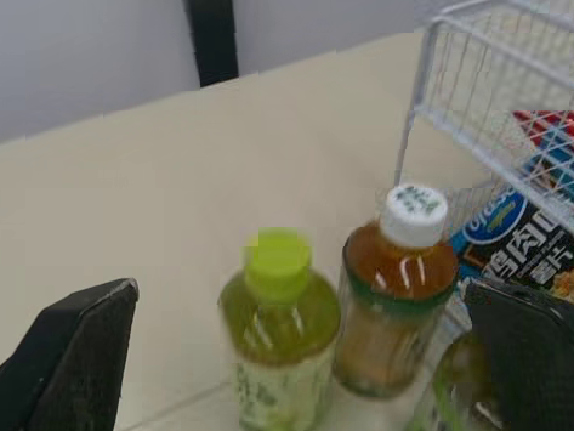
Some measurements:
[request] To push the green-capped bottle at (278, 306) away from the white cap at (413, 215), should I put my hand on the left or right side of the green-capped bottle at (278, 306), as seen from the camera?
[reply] right
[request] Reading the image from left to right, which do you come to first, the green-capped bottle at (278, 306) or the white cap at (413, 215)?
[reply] the green-capped bottle
